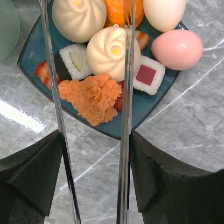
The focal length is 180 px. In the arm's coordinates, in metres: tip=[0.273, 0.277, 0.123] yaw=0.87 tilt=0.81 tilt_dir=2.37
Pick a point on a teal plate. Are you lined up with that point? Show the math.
Teal plate: at (136, 109)
Spot straight below the gripper: (93, 121)
Offset right in the picture ≈ 0.057 m
Offset up in the picture ≈ 0.014 m
Picture right, in the arm's axes = (cos(yaw), sin(yaw)) = (cos(0.87), sin(0.87)) = (0.645, 0.764)
Picture up, in the arm's axes = (-sin(yaw), cos(yaw)) = (-0.764, 0.645)
Move = offset right × picture right + offset up × picture up = 0.057 × (0.645, 0.764) + 0.014 × (-0.764, 0.645) = (0.026, 0.053) m
Target = tip + move = (0.273, 0.277) + (0.026, 0.053) = (0.299, 0.330) m
Distance to move = √(0.026² + 0.053²) = 0.059 m
Lined up (within 0.02 m)? 0.059 ≥ 0.02, so no
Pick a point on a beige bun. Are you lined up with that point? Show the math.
Beige bun: at (112, 52)
Spot straight below the gripper: (93, 121)
Offset right in the picture ≈ 0.018 m
Offset up in the picture ≈ 0.074 m
Picture right, in the arm's axes = (cos(yaw), sin(yaw)) = (cos(0.87), sin(0.87)) = (0.645, 0.764)
Picture up, in the arm's axes = (-sin(yaw), cos(yaw)) = (-0.764, 0.645)
Move = offset right × picture right + offset up × picture up = 0.018 × (0.645, 0.764) + 0.074 × (-0.764, 0.645) = (-0.045, 0.061) m
Target = tip + move = (0.273, 0.277) + (-0.045, 0.061) = (0.228, 0.338) m
Distance to move = √((-0.045)² + 0.061²) = 0.076 m
Lined up (within 0.02 m)? 0.076 ≥ 0.02, so no
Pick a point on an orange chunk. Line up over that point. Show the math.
Orange chunk: at (94, 95)
Spot straight below the gripper: (93, 121)
Offset right in the picture ≈ 0.000 m
Offset up in the picture ≈ 0.031 m
Picture right, in the arm's axes = (cos(yaw), sin(yaw)) = (cos(0.87), sin(0.87)) = (0.645, 0.764)
Picture up, in the arm's axes = (-sin(yaw), cos(yaw)) = (-0.764, 0.645)
Move = offset right × picture right + offset up × picture up = 0.000 × (0.645, 0.764) + 0.031 × (-0.764, 0.645) = (-0.024, 0.020) m
Target = tip + move = (0.273, 0.277) + (-0.024, 0.020) = (0.249, 0.297) m
Distance to move = √((-0.024)² + 0.020²) = 0.031 m
Lined up to begin with (within 0.02 m)? 0.031 ≥ 0.02, so no
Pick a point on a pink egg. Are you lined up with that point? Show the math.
Pink egg: at (177, 49)
Spot straight below the gripper: (93, 121)
Offset right in the picture ≈ 0.096 m
Offset up in the picture ≈ 0.085 m
Picture right, in the arm's axes = (cos(yaw), sin(yaw)) = (cos(0.87), sin(0.87)) = (0.645, 0.764)
Picture up, in the arm's axes = (-sin(yaw), cos(yaw)) = (-0.764, 0.645)
Move = offset right × picture right + offset up × picture up = 0.096 × (0.645, 0.764) + 0.085 × (-0.764, 0.645) = (-0.003, 0.128) m
Target = tip + move = (0.273, 0.277) + (-0.003, 0.128) = (0.270, 0.405) m
Distance to move = √((-0.003)² + 0.128²) = 0.128 m
Lined up (within 0.02 m)? 0.128 ≥ 0.02, so no
